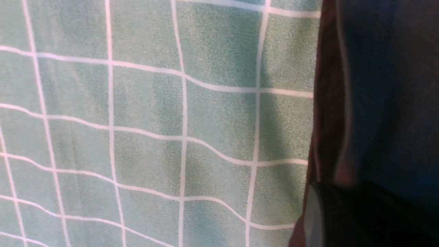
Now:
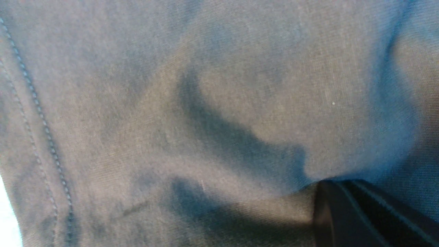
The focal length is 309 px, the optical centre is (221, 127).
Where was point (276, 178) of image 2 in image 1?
out of view
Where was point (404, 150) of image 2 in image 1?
out of view
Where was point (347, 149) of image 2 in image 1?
out of view
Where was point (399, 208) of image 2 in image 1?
on the gripper
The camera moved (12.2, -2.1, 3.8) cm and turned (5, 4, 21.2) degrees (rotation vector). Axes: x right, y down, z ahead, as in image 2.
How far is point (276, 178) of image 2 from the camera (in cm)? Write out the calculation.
Same point in image 1: out of view, so can't triangulate
Depth ~ 10.8 cm
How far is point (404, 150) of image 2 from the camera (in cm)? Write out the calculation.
Same point in image 1: out of view, so can't triangulate
Depth ~ 10.1 cm
